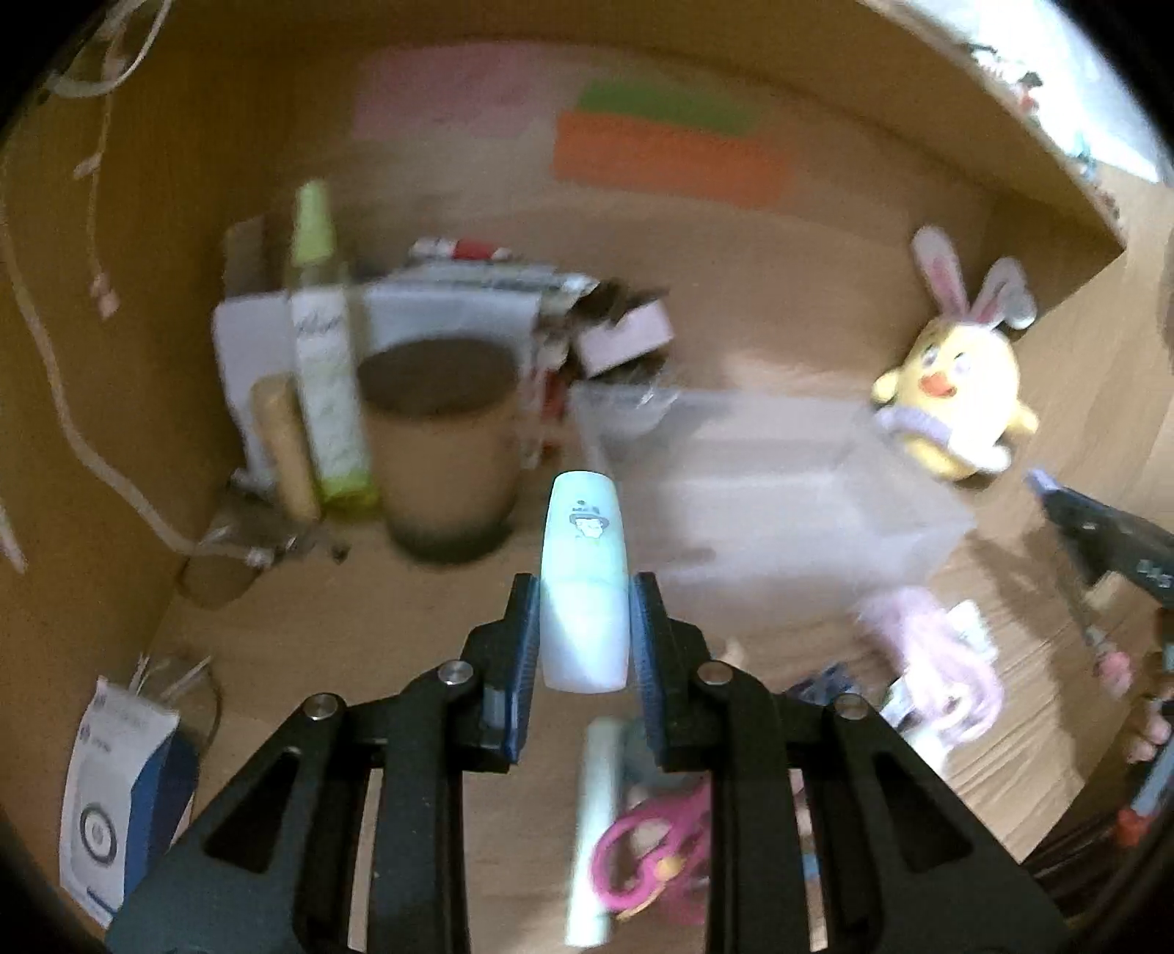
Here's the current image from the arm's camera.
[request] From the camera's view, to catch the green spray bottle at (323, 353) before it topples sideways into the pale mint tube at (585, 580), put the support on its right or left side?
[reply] right
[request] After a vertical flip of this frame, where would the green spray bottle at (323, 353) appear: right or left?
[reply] left
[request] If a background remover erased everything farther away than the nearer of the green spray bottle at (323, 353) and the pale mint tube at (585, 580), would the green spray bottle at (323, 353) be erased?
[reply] yes
